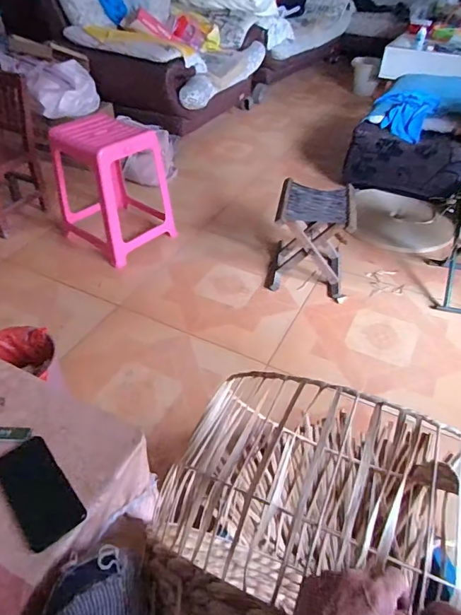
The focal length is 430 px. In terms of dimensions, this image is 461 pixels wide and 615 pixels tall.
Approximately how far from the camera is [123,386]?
4.276 feet

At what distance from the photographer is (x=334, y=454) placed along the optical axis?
0.936 m

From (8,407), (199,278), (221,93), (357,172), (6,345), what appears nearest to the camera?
(8,407)

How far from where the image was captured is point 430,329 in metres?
1.492

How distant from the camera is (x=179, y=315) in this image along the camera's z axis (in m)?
1.543

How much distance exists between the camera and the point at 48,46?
6.767ft

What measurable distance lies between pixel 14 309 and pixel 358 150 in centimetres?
173.9

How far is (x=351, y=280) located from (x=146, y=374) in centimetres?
90.8

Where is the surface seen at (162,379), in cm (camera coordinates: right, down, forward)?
(-21.2, 22.7, 133.7)

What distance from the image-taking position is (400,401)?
133.4 centimetres

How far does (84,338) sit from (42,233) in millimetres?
734

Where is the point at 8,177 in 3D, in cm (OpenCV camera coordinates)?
(-96.1, -56.4, 184.4)

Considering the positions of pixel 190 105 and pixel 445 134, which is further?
pixel 190 105

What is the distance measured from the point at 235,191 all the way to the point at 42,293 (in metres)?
1.069

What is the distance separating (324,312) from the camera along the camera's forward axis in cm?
154.4

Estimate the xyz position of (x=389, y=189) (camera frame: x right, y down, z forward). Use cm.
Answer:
(80.6, -60.1, 216.6)

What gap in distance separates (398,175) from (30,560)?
2.129 m

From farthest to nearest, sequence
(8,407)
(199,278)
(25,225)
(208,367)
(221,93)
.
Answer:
1. (221,93)
2. (25,225)
3. (199,278)
4. (208,367)
5. (8,407)

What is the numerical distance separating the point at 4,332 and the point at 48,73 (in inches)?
59.04

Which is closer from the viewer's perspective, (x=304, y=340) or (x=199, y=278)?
(x=304, y=340)

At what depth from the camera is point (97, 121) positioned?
1.685 meters

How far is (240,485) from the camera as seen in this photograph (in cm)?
89.8

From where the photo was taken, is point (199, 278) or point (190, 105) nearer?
point (199, 278)
